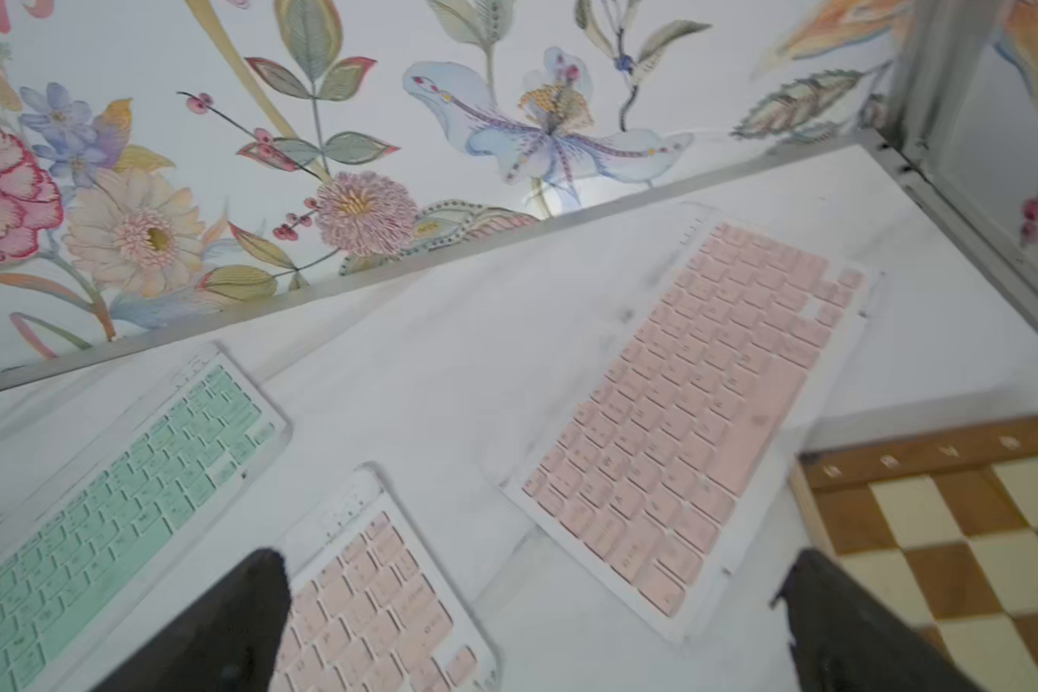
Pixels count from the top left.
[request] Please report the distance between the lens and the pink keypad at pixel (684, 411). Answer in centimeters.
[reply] 31.0 centimeters
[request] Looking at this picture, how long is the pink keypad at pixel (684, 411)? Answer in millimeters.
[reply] 235 millimeters
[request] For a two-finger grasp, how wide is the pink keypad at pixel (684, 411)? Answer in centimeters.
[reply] 10.0 centimeters
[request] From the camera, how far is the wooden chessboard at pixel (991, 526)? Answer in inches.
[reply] 8.6 inches
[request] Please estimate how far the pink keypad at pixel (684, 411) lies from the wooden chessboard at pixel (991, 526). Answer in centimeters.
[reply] 14.1 centimeters
